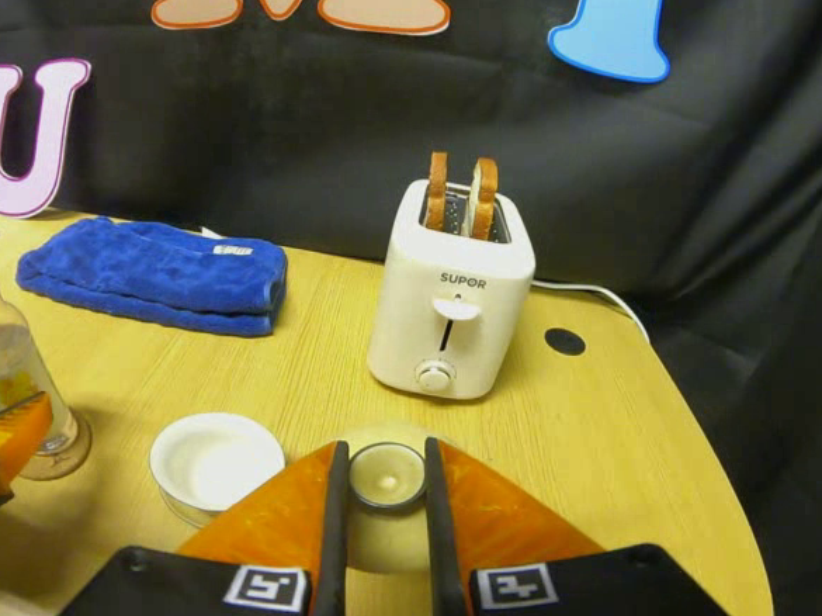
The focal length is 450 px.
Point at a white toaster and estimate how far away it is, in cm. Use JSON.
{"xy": [454, 277], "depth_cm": 34.2}
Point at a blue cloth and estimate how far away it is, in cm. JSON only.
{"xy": [142, 270], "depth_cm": 47.4}
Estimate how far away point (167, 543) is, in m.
0.221
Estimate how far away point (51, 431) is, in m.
0.243
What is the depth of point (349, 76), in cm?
51.7
